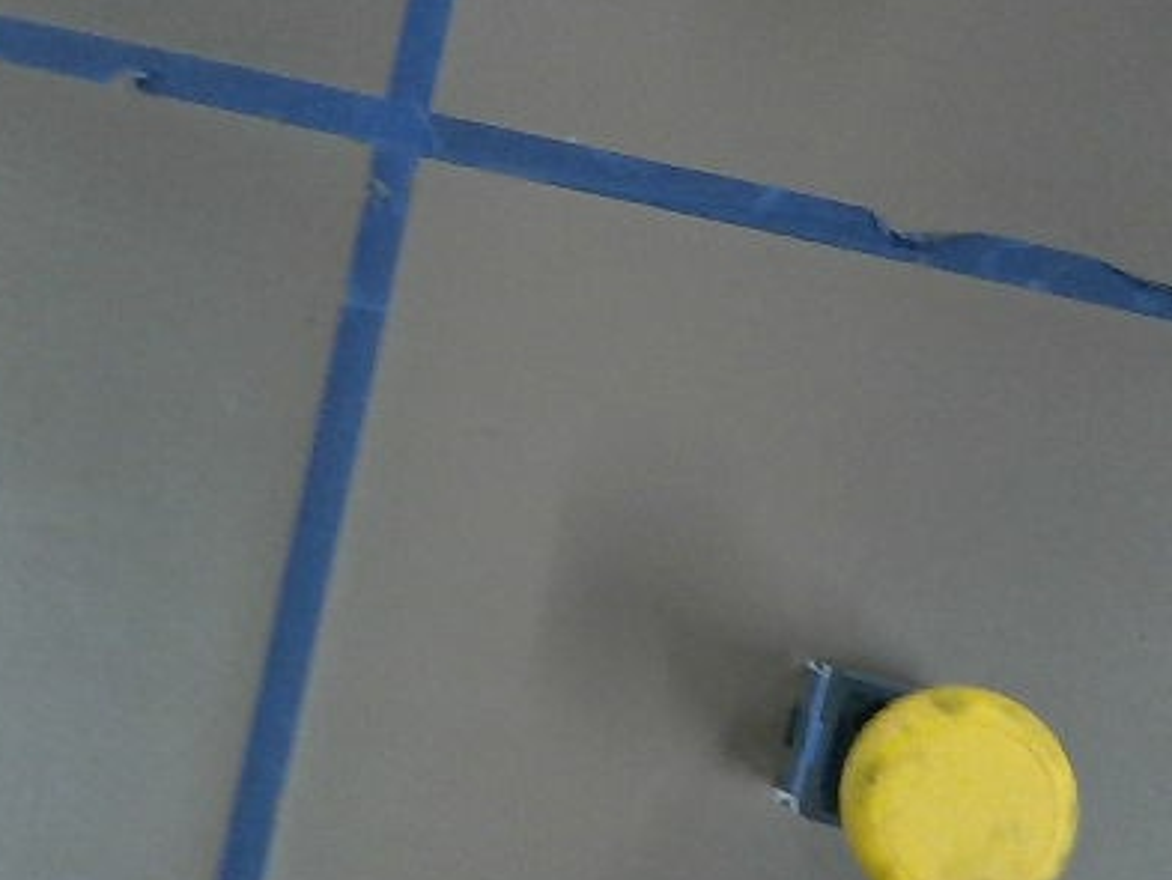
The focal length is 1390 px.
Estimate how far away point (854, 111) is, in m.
0.300
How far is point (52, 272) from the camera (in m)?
0.300
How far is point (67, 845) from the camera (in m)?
0.301
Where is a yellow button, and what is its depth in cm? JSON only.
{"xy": [955, 780], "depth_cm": 21.6}
